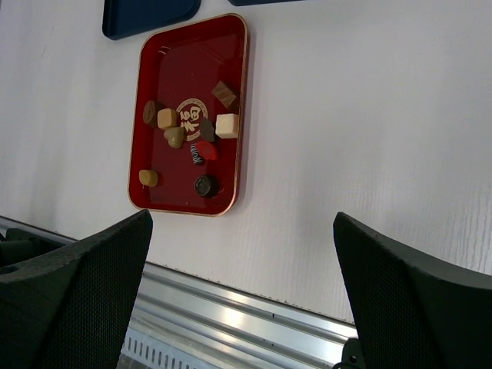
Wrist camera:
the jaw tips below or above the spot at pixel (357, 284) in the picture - Above
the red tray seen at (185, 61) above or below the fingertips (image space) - Above
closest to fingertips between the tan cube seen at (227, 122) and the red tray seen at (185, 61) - The tan cube
